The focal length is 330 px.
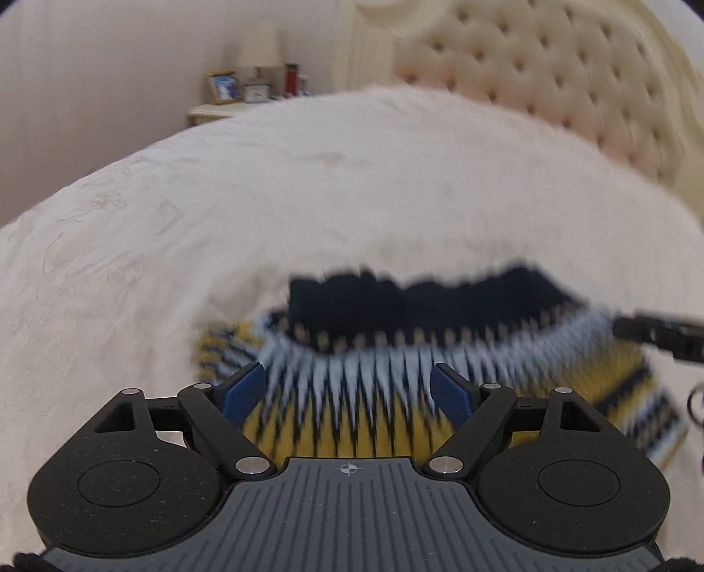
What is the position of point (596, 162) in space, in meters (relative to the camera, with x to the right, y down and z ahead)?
(0.740, -0.398, 0.711)

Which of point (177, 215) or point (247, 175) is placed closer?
point (177, 215)

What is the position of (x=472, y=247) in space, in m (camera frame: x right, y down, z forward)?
(0.149, -0.058, 0.370)

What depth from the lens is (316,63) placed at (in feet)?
3.720

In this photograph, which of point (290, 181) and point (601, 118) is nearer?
point (290, 181)

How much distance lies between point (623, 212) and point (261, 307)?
0.849 metres

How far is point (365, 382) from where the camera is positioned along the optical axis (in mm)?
209

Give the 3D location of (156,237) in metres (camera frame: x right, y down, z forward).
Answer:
(-0.209, -0.064, 0.316)

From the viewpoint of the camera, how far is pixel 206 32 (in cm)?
90.9

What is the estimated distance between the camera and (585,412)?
0.239 feet

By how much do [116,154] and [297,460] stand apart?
49.15 inches

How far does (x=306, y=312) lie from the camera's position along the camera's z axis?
24.6 cm

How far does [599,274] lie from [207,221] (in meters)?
0.535

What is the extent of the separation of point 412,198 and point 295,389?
0.330m

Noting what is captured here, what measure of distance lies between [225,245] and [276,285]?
0.081 meters

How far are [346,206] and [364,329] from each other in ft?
0.686

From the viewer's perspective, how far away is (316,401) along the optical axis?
196 millimetres

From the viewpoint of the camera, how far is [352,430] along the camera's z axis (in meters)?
0.184

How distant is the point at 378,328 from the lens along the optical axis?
0.795ft

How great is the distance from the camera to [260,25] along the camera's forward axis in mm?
1002

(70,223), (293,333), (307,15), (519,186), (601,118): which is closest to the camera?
(293,333)

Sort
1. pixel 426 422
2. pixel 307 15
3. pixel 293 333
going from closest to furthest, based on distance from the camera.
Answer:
pixel 426 422, pixel 293 333, pixel 307 15

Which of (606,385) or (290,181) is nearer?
(606,385)
